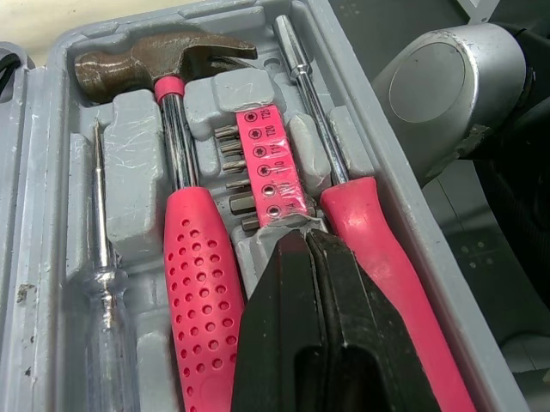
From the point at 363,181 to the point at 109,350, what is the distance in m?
0.085

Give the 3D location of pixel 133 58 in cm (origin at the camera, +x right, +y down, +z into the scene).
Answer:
(-5.6, -5.6, 13.0)

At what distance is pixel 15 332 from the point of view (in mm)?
83

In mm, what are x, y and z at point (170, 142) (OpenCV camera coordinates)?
(-36, -21, 114)

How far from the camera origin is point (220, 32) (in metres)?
0.141

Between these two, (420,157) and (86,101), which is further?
(420,157)

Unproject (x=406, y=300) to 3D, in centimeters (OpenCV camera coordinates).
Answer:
(3.3, 2.5, 8.7)

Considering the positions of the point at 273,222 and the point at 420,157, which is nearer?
the point at 273,222

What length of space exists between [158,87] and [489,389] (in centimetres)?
13.8

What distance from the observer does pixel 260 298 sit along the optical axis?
0.071 meters

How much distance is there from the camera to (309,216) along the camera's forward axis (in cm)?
10.1

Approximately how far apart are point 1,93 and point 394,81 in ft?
0.803

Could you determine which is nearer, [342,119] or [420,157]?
[342,119]

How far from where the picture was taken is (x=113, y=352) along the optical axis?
0.291ft

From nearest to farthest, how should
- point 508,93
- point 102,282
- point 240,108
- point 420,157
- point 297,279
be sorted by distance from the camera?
point 297,279
point 102,282
point 240,108
point 508,93
point 420,157

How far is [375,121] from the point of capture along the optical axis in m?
0.115

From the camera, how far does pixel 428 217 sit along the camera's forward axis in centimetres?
9.9

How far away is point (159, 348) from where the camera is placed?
9.0cm

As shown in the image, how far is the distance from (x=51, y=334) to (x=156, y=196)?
0.045 meters

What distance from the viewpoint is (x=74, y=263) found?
0.095 metres

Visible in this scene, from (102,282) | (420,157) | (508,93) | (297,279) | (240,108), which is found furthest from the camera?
(420,157)

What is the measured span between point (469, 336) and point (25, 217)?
125 millimetres

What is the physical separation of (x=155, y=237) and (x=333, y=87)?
81 millimetres
